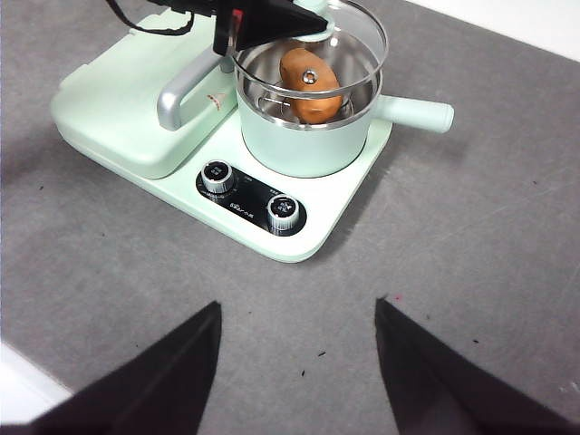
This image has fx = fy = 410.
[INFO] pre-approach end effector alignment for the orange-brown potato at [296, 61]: 0.1 cm left; 6.8 cm up.
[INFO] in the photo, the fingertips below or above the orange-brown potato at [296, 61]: Below.
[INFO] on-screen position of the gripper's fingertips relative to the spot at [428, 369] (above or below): Above.
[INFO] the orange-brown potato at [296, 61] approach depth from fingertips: 36.5 cm.
